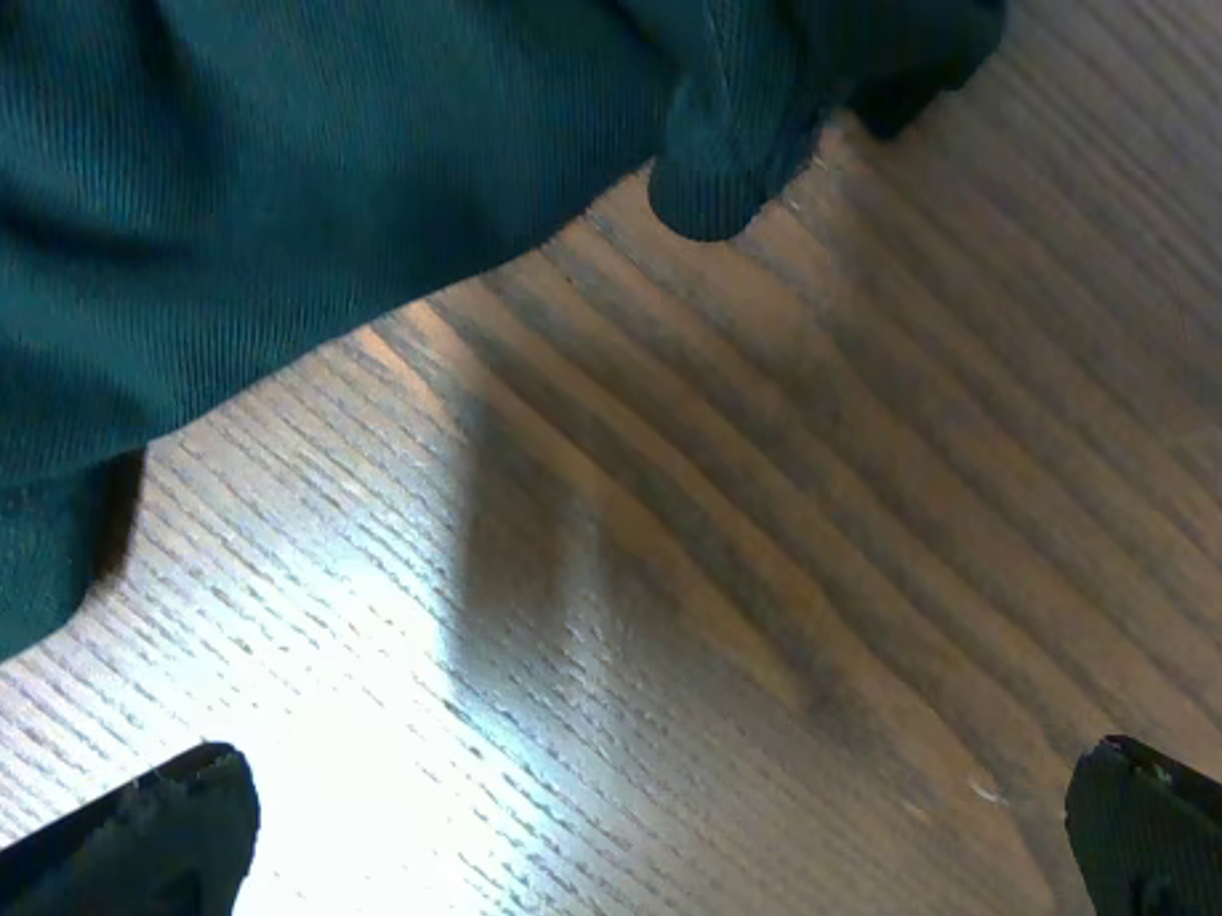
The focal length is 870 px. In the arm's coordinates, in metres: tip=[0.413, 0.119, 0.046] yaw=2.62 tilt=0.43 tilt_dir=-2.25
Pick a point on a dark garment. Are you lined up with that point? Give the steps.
Dark garment: at (142, 185)
Spot straight below the gripper: (638, 665)
Error right in the image ~ -0.073 m
Error up in the image ~ 0.075 m
Image right, in the arm's axes = (cos(yaw), sin(yaw)) = (cos(2.62), sin(2.62)) = (-0.867, 0.498)
Image up, in the arm's axes = (-sin(yaw), cos(yaw)) = (-0.498, -0.867)
Move = error right * image right + error up * image up = -0.073 * (-0.867, 0.498) + 0.075 * (-0.498, -0.867) = (0.026, -0.101) m
Target = tip + move = (0.413, 0.119) + (0.026, -0.101) = (0.439, 0.018) m
Length of the move = sqrt(0.026**2 + (-0.101)**2) = 0.104 m
Lined up (within 0.02 m)? 0.104 >= 0.02, so no
